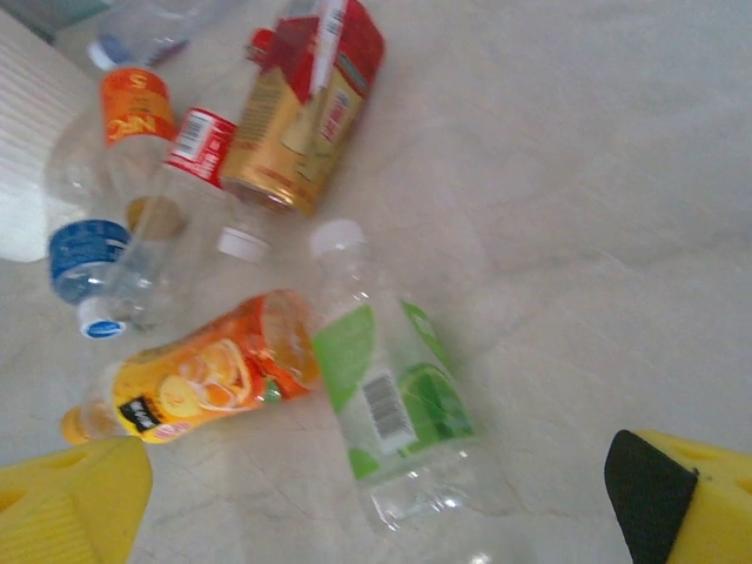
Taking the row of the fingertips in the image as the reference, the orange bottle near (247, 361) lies above it.
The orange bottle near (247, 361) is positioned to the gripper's left.
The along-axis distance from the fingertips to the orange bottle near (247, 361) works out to 132 millimeters.
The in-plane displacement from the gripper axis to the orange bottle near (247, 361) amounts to 67 millimeters to the left and 72 millimeters down.
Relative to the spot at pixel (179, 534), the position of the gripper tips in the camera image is higher.
